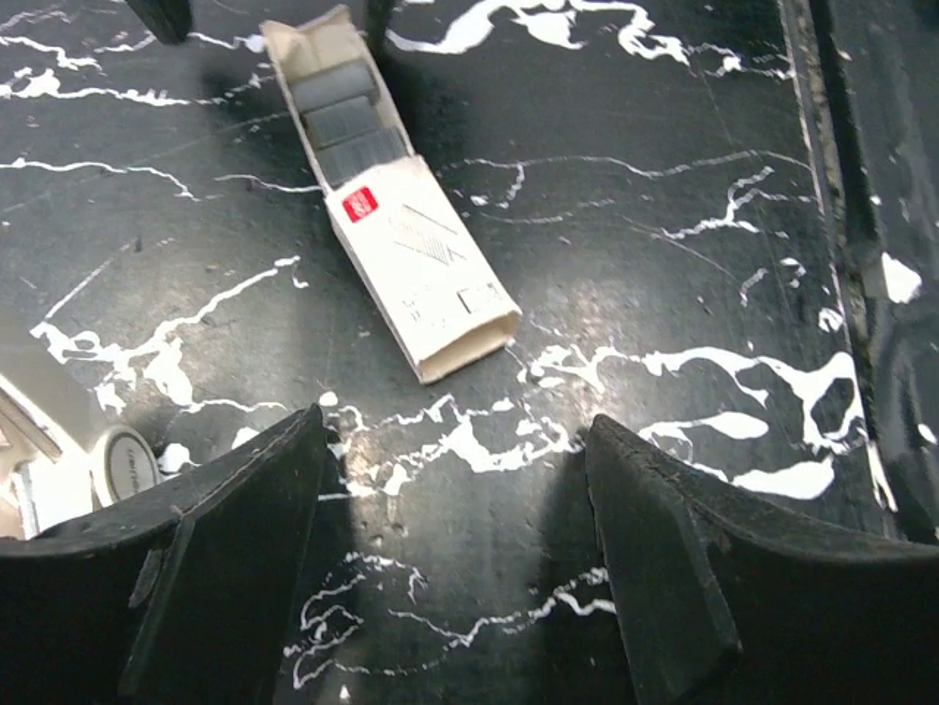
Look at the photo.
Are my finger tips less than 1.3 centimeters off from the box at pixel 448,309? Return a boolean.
False
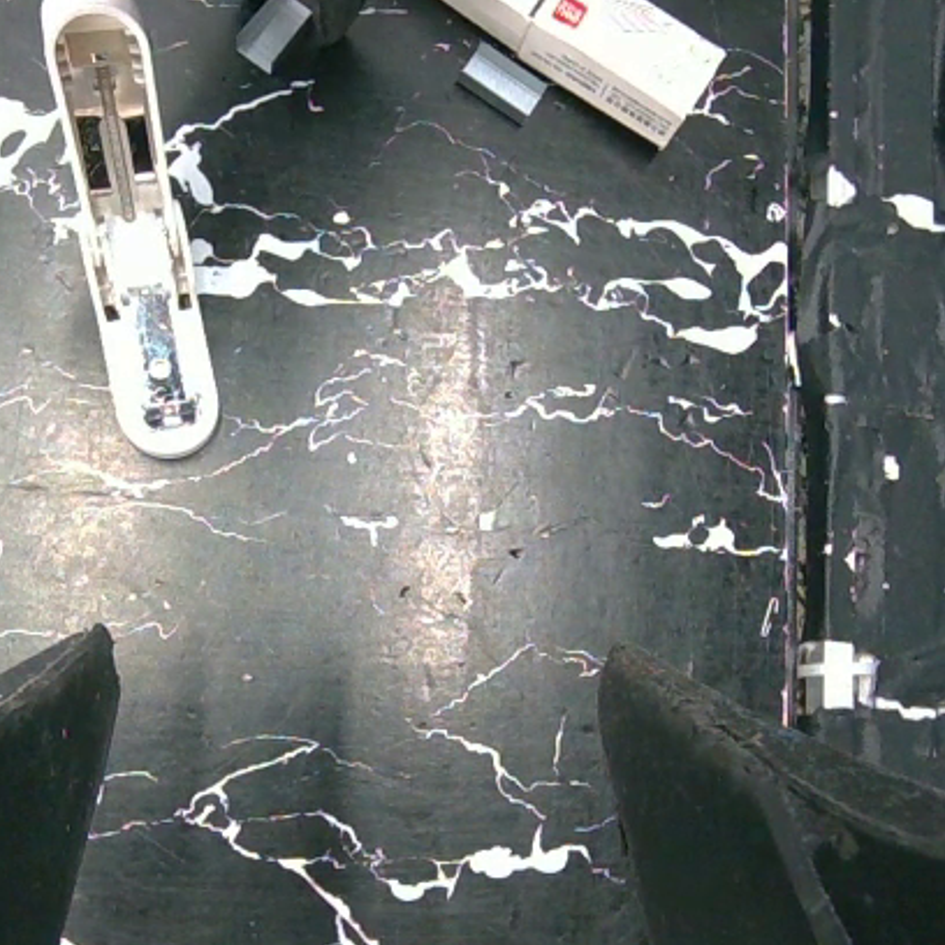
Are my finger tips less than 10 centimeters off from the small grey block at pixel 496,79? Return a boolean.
False
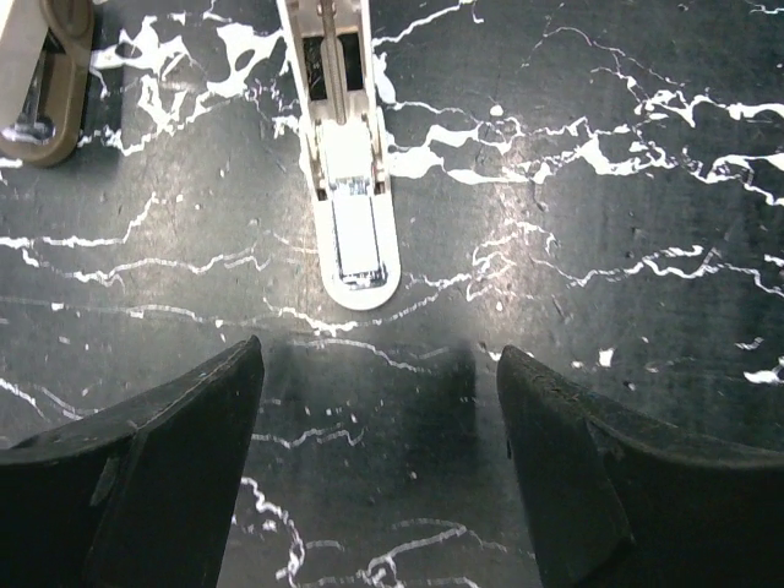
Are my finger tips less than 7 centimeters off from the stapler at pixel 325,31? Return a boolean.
False
